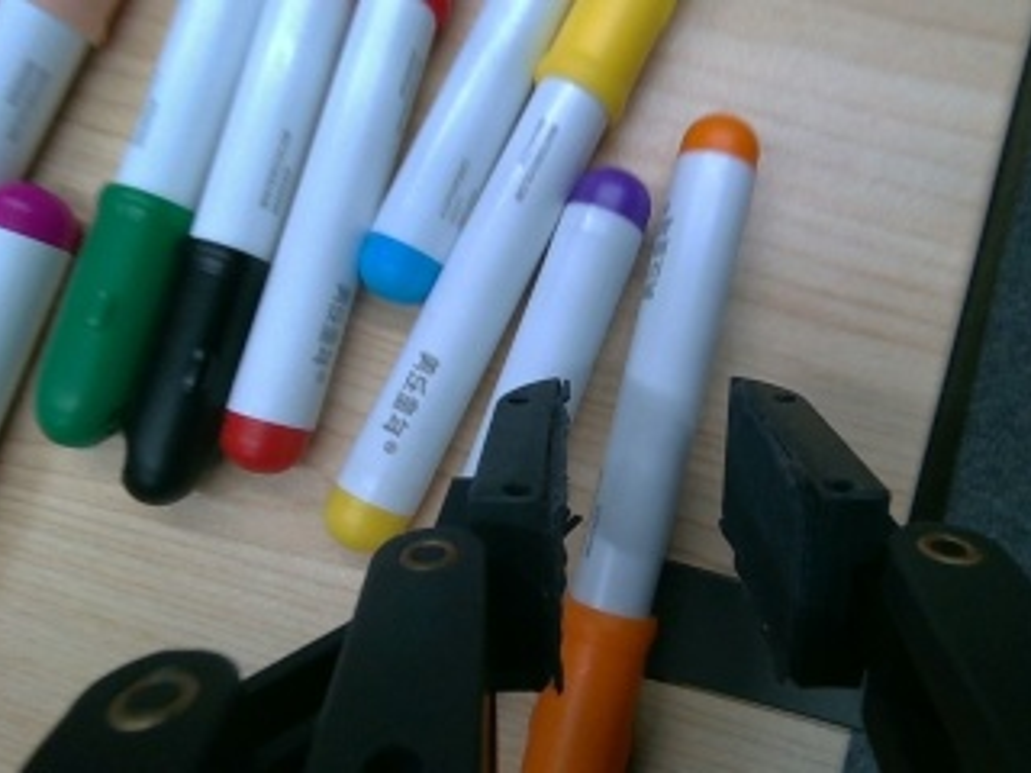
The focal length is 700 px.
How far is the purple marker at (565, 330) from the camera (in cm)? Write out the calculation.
Real size ~ 1.5 cm
Edges: (525, 315), (601, 344)
Size in the image = sqrt((601 - 525)**2 + (344 - 315)**2) = 81 px
Distance from the camera = focal length * real size / size in the image = 700 * 1.5 / 81 = 13.0 cm
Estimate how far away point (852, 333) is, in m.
0.135
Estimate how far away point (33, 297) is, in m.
0.132
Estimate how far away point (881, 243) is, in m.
0.136
